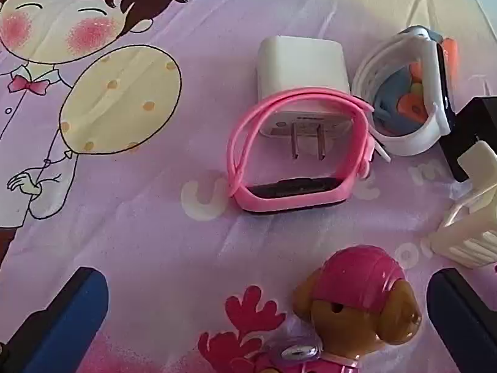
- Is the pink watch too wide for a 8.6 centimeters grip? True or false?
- False.
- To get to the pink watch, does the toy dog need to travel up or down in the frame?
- Up.
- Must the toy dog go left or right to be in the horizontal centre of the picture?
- Left.
